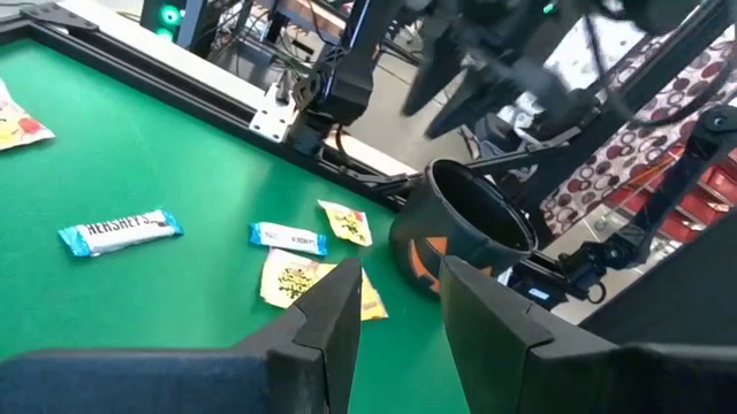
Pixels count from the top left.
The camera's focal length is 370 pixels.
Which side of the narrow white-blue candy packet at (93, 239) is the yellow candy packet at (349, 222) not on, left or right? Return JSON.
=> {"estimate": "left"}
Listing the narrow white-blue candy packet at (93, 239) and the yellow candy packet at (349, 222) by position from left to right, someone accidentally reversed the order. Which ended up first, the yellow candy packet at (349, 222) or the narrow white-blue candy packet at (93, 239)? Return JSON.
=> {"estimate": "the yellow candy packet"}
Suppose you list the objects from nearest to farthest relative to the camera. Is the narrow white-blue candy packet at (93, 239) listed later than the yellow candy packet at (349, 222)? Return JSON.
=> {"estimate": "no"}
